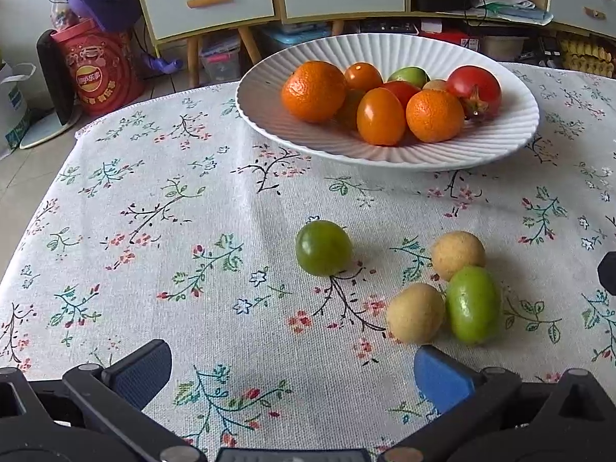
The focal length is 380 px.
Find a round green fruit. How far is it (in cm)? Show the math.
Location: (323, 247)
Opposite edges: (295, 248), (352, 248)
Size in pixels = 352 - 295 = 57 px
True size ≈ 2.7 cm
Distance from the camera = focal length * true size / size in pixels = 380 * 2.7 / 57 = 18.0 cm
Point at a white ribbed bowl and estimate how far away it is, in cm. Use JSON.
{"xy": [498, 141], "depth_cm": 18.6}
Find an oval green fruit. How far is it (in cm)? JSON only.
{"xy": [472, 304], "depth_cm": 14.0}
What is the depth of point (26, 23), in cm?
95.8
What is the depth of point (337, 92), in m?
0.216
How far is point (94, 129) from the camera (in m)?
0.326
